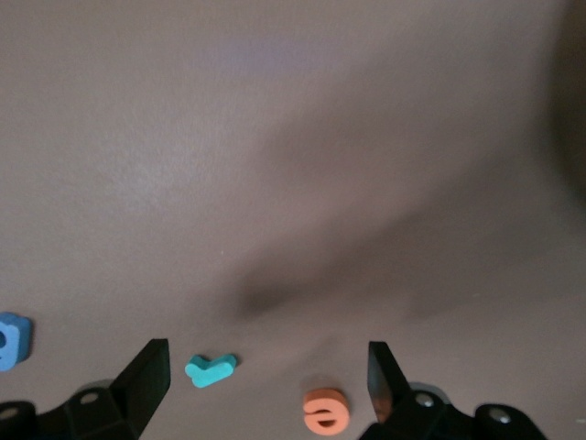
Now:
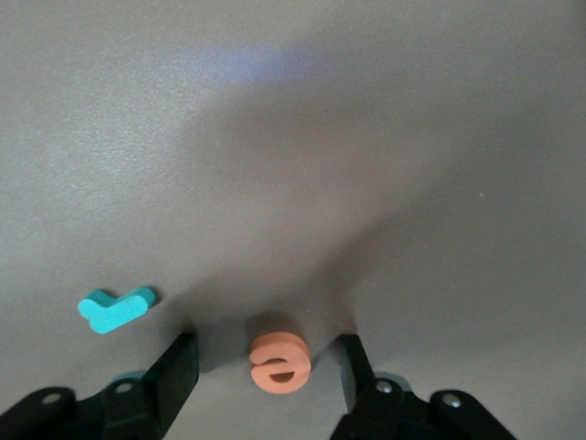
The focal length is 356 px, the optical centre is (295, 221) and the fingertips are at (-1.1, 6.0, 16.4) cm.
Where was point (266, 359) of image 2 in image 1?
[316, 409]
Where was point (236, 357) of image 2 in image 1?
[294, 408]
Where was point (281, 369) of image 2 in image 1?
[327, 418]
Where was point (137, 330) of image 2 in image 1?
[226, 387]
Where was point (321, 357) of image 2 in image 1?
[357, 408]
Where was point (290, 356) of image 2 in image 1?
[334, 408]
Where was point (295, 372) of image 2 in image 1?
[337, 420]
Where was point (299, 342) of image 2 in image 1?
[340, 398]
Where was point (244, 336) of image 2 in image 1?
[299, 393]
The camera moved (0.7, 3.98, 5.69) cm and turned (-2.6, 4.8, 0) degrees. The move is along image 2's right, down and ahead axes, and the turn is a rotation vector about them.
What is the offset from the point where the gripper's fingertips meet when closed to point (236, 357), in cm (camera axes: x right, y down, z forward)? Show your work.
Same point in image 1: (294, 408)
Lens distortion: small
With the camera's turn undone = (294, 408) rotated by (2.6, -4.8, 0) degrees = (264, 388)
Disparity in y = 388 - 357 = 31 px
Pixels from centre = 388 - 221 = 167 px
Depth = (focal length * move down - pixels from centre * move ahead) / disparity = (356 * 3.98 - 167 * 5.69) / 31 = (1416.88 - 950.23) / 31 = 466.65 / 31 = 15.1 cm
Right of the camera = (x - centre x) * depth / focal length = (236 - 295) * 15.1 / 356 = -2.5 cm
Down from the camera = (y - centre y) * depth / focal length = (357 - 221) * 15.1 / 356 = 5.8 cm
From the fingertips = (right, down, depth) - fingertips = (-2.5, 5.8, 15.1) - (-1.1, 6.0, 16.4) = (-1.4, -0.2, -1.3) cm
Between the fingers? yes
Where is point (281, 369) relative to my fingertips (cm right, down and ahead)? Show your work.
Same point in image 1: (327, 418)
Lens distortion: small
With the camera's turn undone = (327, 418) rotated by (2.6, -4.8, 0) degrees = (297, 397)
Disparity in y = 397 - 369 = 28 px
Pixels from centre = 397 - 221 = 176 px
Depth = (focal length * move down - pixels from centre * move ahead) / disparity = (356 * 3.98 - 176 * 5.69) / 28 = (1416.88 - 1001.44) / 28 = 415.44 / 28 = 14.8 cm
Right of the camera = (x - centre x) * depth / focal length = (281 - 295) * 14.8 / 356 = -0.6 cm
Down from the camera = (y - centre y) * depth / focal length = (369 - 221) * 14.8 / 356 = 6.2 cm
From the fingertips = (right, down, depth) - fingertips = (-0.6, 6.2, 14.8) - (-1.1, 6.0, 16.4) = (0.5, 0.2, -1.6) cm
Between the fingers? yes
